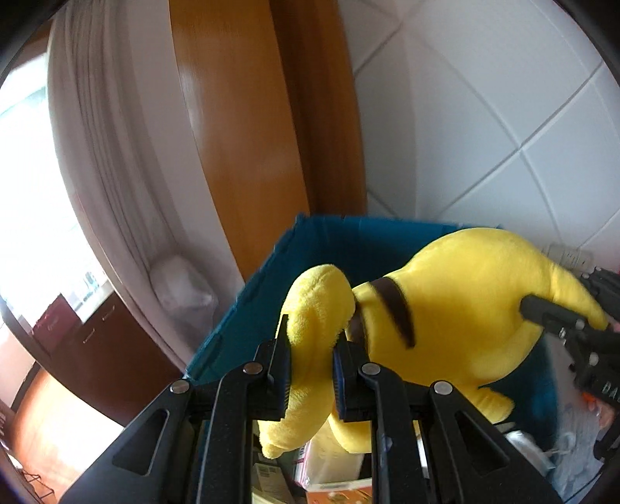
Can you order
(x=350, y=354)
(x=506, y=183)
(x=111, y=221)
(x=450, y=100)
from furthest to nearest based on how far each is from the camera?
(x=111, y=221)
(x=506, y=183)
(x=450, y=100)
(x=350, y=354)

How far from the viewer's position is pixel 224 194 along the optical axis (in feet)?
2.01

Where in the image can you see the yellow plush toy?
[457, 310]

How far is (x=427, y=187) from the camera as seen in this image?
1.803 ft

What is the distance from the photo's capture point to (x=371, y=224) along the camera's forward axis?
0.43 m

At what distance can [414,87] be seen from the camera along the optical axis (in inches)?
16.00

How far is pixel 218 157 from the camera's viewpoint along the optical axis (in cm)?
54.2

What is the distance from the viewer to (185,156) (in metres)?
0.81

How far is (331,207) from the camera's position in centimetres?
58.9

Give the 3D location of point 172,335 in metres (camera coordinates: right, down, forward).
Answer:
(-0.700, 0.379, 1.026)

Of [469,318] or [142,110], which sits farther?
[142,110]

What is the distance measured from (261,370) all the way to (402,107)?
0.60 metres

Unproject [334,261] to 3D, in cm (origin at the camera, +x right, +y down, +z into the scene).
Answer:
(5.4, 0.0, 50.9)

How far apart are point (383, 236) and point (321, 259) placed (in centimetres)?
13.9

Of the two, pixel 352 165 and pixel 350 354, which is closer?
pixel 350 354

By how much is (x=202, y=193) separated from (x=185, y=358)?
0.91 meters

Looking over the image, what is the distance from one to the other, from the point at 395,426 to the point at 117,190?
3.886 feet

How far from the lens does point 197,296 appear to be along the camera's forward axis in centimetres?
93.3
